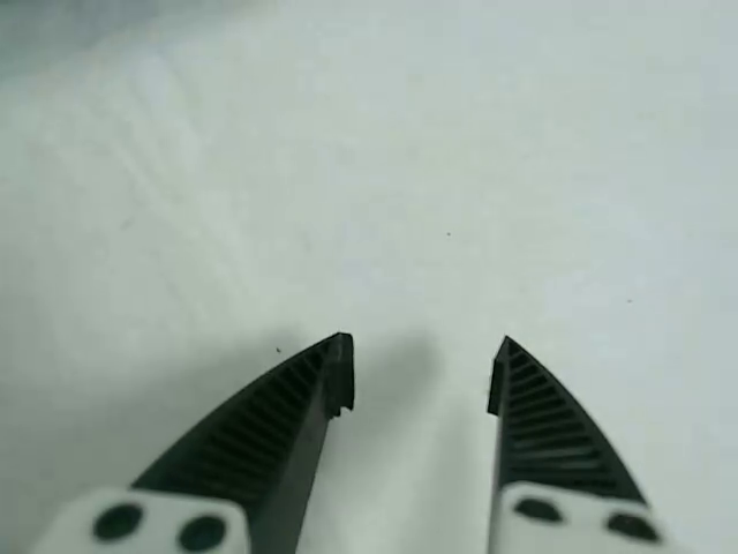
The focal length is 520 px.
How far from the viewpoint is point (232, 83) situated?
0.480 feet

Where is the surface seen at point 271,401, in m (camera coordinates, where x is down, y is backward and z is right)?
(0.024, -0.103, -0.021)

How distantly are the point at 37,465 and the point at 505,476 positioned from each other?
116 millimetres

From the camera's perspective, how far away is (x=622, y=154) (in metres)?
0.155

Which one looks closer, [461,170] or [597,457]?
[597,457]

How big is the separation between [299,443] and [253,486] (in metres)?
0.015

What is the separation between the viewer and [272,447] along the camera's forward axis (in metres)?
0.091

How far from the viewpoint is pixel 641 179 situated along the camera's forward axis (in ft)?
0.508

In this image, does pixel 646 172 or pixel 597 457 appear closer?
pixel 597 457

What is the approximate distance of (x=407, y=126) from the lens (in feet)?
0.491

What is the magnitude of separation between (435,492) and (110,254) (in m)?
0.106

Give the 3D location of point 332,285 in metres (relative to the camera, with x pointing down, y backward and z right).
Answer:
(0.002, -0.142, -0.013)

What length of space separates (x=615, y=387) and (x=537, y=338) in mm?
25

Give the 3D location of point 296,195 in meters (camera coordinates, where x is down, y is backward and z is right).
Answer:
(-0.023, -0.144, -0.023)

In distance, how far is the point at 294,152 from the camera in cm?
14.5

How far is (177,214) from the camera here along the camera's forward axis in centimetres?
14.0

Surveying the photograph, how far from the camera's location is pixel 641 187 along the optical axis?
0.506 ft

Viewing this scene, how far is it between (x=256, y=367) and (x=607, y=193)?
0.111m

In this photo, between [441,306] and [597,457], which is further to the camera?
[441,306]

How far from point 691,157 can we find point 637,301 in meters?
0.048

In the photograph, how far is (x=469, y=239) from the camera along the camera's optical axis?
147mm
